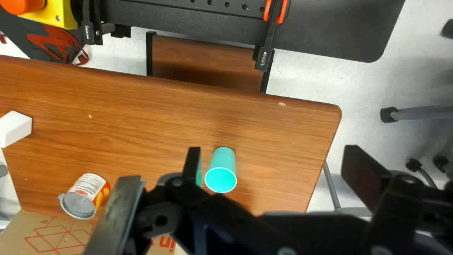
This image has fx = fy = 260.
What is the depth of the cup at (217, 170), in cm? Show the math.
Physical size ≈ 4.3 cm
Endpoints: (207, 170), (236, 170)
Size in pixels = 236 - 207 = 29 px
Depth = focal length * physical size / size in pixels = 260 * 4.3 / 29 = 38.6 cm
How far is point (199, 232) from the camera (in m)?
0.10
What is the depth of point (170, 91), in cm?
41.0
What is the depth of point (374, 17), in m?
0.36
